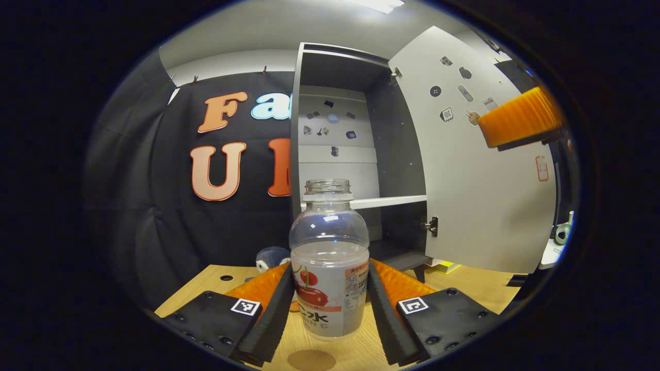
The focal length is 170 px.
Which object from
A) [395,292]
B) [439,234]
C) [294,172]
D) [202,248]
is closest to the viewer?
[395,292]

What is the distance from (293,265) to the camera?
0.11 metres

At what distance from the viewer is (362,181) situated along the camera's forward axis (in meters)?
0.63

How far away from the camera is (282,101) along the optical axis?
2.513ft

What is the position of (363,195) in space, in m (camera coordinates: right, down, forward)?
(0.132, 0.034, 0.624)

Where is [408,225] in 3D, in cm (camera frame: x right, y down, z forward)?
(25.2, 13.9, 47.1)

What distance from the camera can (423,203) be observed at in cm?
40.7

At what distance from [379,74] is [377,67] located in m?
0.06

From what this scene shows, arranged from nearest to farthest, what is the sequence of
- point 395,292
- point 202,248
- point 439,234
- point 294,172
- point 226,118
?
point 395,292 → point 294,172 → point 439,234 → point 202,248 → point 226,118

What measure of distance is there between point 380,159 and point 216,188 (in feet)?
2.36

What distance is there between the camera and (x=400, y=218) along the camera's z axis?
51.0 centimetres

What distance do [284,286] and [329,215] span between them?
0.07 meters

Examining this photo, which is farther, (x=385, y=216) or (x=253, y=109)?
(x=253, y=109)

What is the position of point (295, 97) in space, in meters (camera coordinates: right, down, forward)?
(-0.072, -0.218, 0.298)

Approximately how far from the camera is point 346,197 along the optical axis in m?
0.12

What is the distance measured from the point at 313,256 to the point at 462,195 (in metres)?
0.36

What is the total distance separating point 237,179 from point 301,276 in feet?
2.20

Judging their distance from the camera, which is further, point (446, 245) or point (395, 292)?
point (446, 245)

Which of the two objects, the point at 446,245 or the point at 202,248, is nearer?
the point at 446,245

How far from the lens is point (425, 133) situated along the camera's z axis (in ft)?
1.23

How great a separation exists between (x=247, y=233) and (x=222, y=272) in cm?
24.5

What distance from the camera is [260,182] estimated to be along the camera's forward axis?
26.31 inches

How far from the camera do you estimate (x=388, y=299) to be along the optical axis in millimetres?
73
